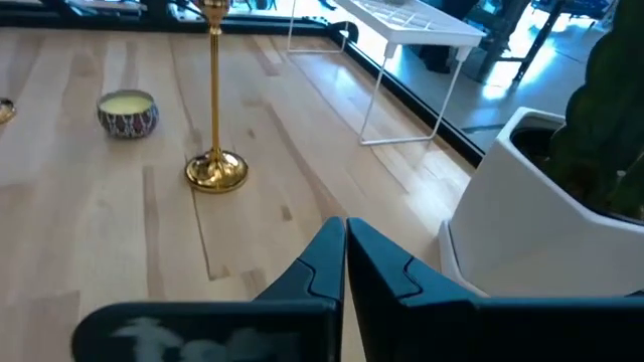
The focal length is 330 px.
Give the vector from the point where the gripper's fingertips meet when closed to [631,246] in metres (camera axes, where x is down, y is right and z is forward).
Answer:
(0.019, 0.159, 0.067)

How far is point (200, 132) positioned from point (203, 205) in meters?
0.13

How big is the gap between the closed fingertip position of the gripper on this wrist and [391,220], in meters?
0.24

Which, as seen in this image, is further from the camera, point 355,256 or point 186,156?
point 186,156

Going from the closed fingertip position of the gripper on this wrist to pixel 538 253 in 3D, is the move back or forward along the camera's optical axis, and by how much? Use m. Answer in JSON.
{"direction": "forward", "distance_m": 0.104}

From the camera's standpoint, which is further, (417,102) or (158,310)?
(417,102)

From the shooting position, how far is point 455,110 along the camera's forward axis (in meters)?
2.55

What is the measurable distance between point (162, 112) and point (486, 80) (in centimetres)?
340.6

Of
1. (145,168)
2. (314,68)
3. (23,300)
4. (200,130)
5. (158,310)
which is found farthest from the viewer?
(314,68)

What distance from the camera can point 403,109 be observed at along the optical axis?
0.55m

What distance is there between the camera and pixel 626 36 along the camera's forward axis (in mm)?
179

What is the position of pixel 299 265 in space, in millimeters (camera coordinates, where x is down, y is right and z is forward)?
(19, -5, 71)

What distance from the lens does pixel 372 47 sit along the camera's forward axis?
702 mm

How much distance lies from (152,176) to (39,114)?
18.0 centimetres

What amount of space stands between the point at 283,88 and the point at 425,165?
0.26m

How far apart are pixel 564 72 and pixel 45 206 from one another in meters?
4.55

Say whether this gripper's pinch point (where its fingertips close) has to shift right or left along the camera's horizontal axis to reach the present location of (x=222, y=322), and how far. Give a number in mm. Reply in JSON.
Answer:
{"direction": "left", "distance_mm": 21}

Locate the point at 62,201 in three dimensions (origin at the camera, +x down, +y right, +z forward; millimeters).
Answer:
(21, -233, 292)

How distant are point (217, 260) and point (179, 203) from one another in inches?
3.09

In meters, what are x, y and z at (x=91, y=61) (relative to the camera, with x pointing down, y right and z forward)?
(-0.180, -0.353, 0.498)

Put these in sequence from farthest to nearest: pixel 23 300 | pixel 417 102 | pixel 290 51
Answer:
1. pixel 290 51
2. pixel 417 102
3. pixel 23 300

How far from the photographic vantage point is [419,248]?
0.32m

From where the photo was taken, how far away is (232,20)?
69.3cm

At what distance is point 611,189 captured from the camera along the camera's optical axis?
202 mm

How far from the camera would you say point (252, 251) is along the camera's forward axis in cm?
28.6

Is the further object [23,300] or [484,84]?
[484,84]

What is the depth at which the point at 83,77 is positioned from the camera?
0.46 meters
